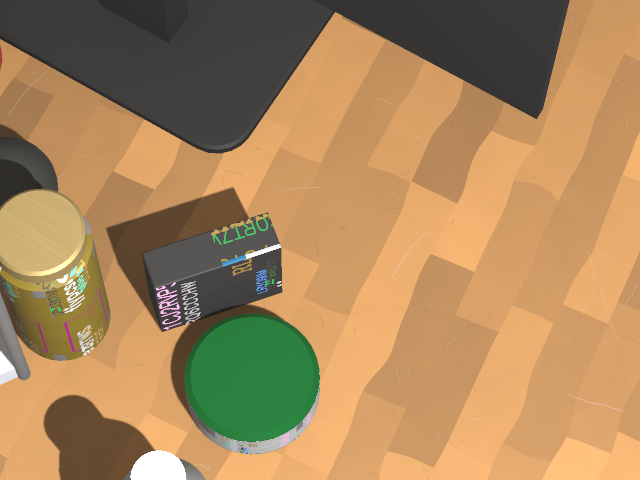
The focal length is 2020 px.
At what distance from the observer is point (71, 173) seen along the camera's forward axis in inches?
53.21

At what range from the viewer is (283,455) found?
4.187 ft

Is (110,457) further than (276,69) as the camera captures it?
No

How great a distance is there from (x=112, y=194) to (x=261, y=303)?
0.416ft

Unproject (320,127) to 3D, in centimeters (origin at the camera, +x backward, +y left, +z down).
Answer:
(-136.6, 0.0, -7.6)

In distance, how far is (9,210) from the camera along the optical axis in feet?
3.869

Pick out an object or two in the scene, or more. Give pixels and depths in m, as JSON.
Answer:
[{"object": "box", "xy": [214, 271], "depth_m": 1.245}, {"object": "can", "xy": [252, 383], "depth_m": 1.258}]

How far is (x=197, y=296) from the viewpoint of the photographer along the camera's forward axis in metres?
1.273

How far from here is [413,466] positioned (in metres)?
1.274

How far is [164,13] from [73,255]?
239 mm

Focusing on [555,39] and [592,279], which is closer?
[555,39]

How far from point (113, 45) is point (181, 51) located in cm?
4.7

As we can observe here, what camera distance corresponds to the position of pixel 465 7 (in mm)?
1170

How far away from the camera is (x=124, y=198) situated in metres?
1.345

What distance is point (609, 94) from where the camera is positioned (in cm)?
137.8

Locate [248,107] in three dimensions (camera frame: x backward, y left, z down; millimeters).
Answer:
(-1361, 48, -89)

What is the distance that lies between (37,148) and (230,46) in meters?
0.160

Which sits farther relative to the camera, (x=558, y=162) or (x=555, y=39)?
(x=558, y=162)
